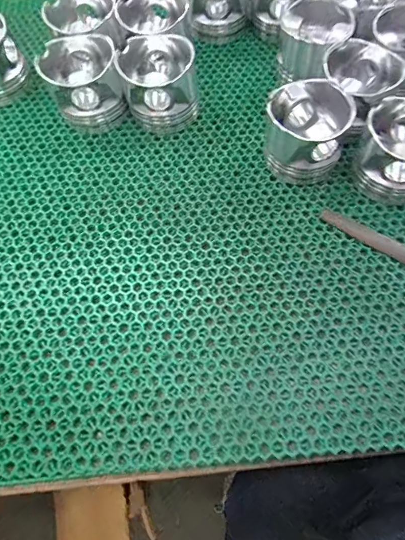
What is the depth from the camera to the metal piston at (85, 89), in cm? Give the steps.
Edges: (88, 33), (87, 131)
Real size parallel to the image plane ≈ 11.9 cm
Apparent size = sqrt((88 - 87)^2 + (131 - 33)^2) = 98 px
Focal length ≈ 370 px
Distance = focal length * real size / apparent size = 370 * 11.9 / 98 = 44.9 cm
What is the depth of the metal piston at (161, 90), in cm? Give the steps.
Edges: (159, 34), (159, 134)
Real size parallel to the image plane ≈ 12.1 cm
Apparent size = 134 - 34 = 100 px
Distance = focal length * real size / apparent size = 370 * 12.1 / 100 = 44.8 cm
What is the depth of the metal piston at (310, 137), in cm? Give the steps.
Edges: (309, 78), (309, 183)
Real size parallel to the image plane ≈ 11.8 cm
Apparent size = 183 - 78 = 105 px
Distance = focal length * real size / apparent size = 370 * 11.8 / 105 = 41.6 cm
